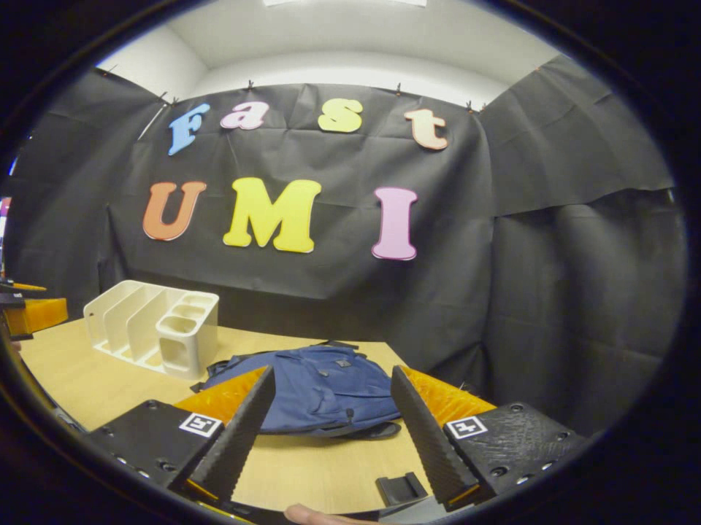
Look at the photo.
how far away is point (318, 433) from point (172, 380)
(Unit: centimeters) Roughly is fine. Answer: Somewhere around 36 centimeters.
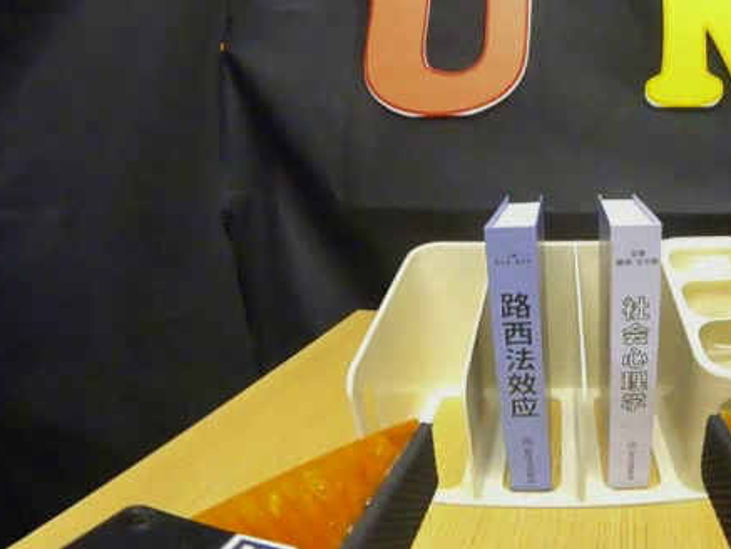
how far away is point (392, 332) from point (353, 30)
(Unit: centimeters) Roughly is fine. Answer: Somewhere around 55 centimeters.
